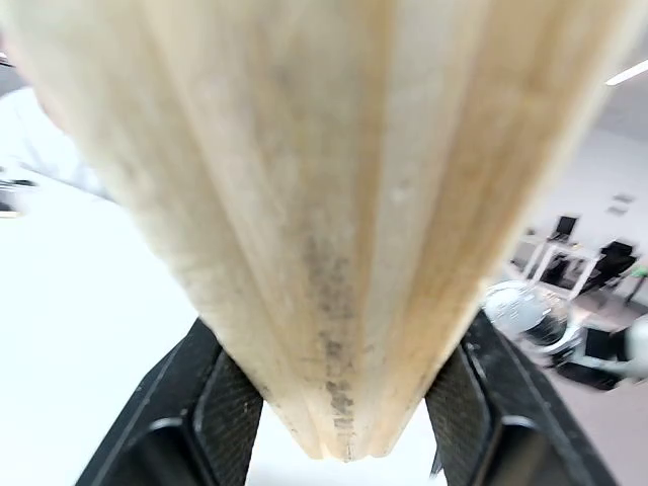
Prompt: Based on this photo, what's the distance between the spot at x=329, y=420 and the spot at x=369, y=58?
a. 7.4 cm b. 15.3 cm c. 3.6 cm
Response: a.

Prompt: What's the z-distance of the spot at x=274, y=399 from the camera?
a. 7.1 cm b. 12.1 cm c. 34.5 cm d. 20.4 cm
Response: a.

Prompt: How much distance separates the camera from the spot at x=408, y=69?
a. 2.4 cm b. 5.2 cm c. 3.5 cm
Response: c.

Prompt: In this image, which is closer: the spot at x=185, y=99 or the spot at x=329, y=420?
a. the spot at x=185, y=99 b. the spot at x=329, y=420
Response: a.

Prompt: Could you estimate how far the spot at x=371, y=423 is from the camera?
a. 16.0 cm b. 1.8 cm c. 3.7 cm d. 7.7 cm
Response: d.

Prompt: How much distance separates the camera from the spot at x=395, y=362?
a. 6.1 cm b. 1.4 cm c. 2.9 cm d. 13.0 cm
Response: a.

